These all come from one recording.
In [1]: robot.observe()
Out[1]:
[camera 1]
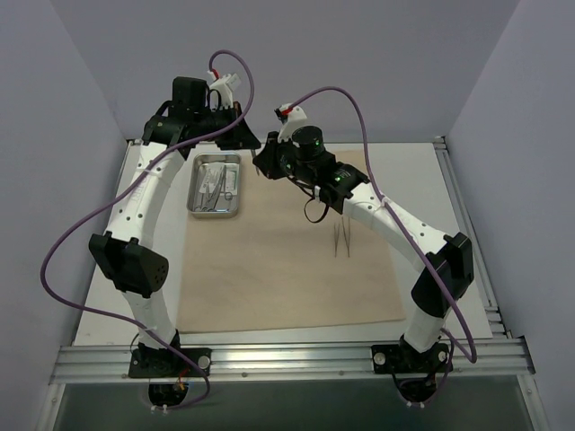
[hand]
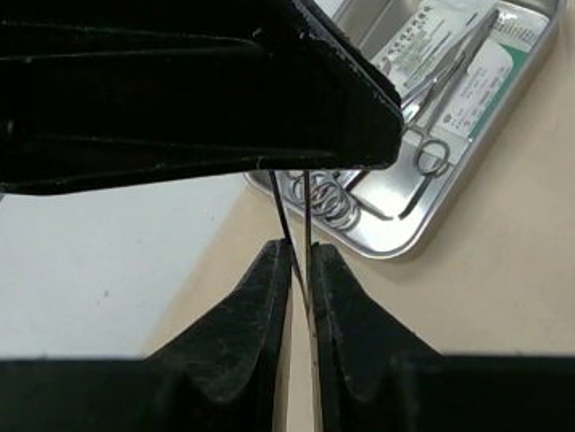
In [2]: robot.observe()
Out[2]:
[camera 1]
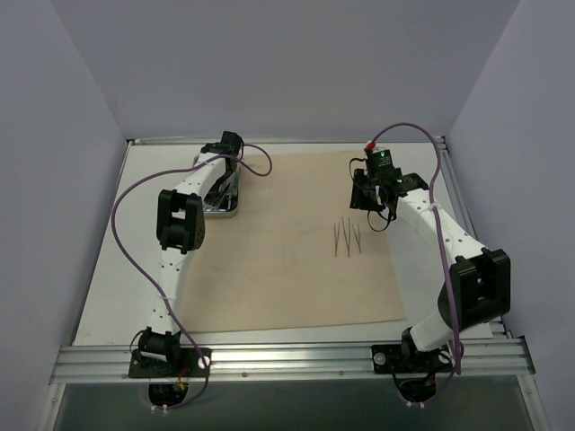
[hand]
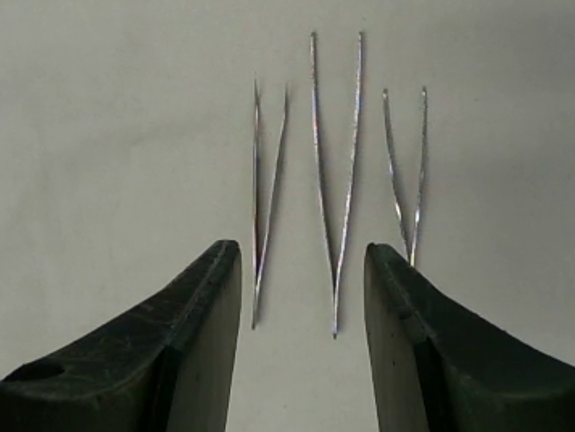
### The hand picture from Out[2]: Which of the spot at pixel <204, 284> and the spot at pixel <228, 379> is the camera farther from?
spot at pixel <228, 379>

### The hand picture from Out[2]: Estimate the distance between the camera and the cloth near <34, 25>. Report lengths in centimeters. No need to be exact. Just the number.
29

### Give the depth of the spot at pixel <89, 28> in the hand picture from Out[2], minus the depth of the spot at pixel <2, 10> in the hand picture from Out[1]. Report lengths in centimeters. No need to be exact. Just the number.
18

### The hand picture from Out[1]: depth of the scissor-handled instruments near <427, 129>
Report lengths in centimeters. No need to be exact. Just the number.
47

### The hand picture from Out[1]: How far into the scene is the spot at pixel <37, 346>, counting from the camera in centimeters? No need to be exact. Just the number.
57

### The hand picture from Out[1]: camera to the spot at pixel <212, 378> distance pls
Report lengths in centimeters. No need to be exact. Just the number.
7

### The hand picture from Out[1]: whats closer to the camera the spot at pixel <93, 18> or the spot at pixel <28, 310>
spot at pixel <93, 18>

